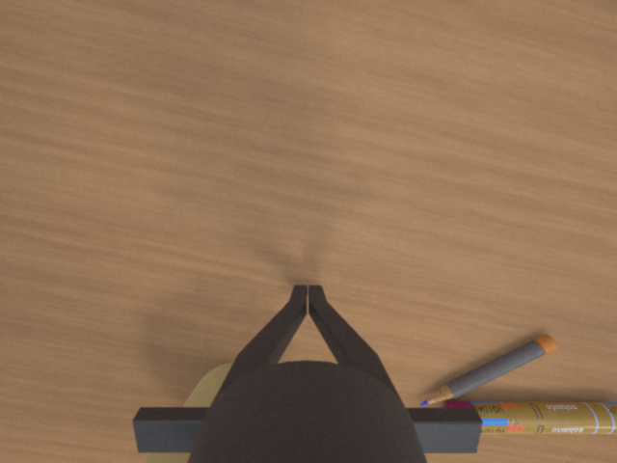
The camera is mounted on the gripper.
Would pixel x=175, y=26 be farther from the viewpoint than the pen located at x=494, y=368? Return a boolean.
false
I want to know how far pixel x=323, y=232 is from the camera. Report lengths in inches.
7 inches
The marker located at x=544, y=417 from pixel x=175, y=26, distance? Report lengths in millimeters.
294 millimeters
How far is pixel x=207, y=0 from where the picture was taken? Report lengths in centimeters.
15 centimeters
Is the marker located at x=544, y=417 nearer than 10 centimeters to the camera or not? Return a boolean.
false
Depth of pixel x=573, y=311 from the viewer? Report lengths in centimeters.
20 centimeters
